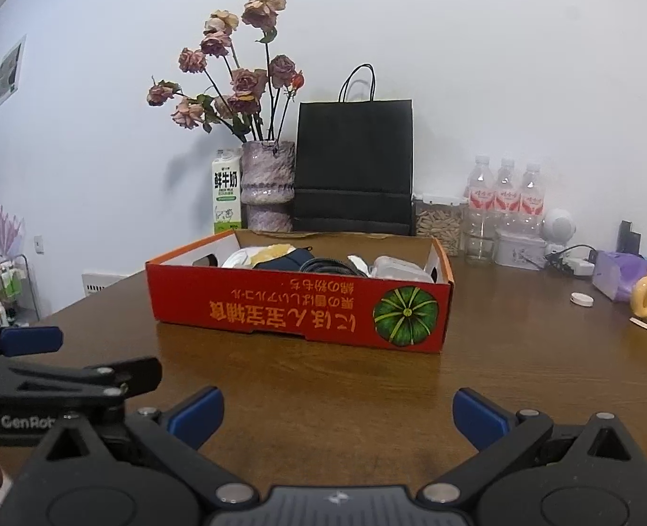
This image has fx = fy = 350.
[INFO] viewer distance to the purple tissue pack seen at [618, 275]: 45.1 cm
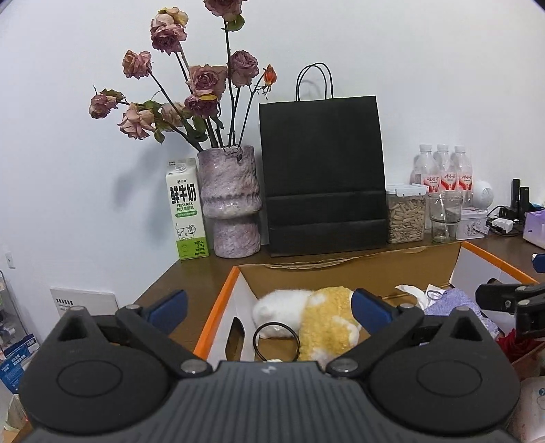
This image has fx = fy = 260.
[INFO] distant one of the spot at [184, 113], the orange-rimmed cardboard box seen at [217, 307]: The spot at [184, 113]
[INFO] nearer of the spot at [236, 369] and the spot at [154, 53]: The spot at [236, 369]
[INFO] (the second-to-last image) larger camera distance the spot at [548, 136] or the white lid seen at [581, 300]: The spot at [548, 136]
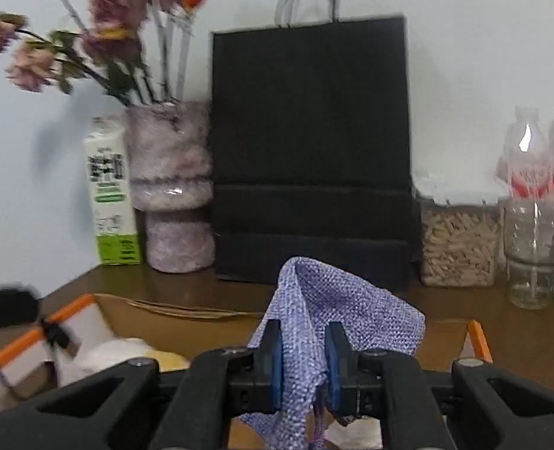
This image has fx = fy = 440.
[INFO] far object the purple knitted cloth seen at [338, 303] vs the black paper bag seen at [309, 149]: The black paper bag
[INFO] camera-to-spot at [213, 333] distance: 35.2 cm
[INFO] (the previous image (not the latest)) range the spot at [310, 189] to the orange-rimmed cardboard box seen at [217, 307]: 35.9 cm
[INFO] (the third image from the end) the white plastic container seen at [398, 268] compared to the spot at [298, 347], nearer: The spot at [298, 347]
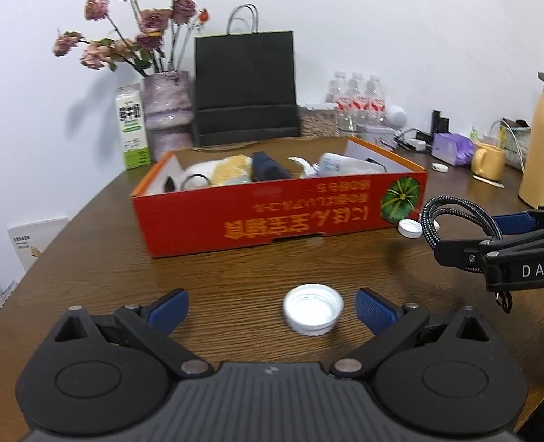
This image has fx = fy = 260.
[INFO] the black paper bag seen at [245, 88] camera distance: 59.7 cm
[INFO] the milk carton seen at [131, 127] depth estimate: 59.9 cm
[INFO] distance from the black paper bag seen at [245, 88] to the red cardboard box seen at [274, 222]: 47.8 cm
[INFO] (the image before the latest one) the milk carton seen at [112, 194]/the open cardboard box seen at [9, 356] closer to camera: The open cardboard box
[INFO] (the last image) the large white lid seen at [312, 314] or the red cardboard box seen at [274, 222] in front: The large white lid
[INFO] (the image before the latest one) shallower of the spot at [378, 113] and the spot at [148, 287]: The spot at [378, 113]
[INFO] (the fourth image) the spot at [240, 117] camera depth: 62.7 cm
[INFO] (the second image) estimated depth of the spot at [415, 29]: 50.1 cm
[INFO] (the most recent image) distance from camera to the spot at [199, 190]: 23.1 cm
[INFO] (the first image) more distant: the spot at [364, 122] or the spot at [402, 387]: The spot at [364, 122]
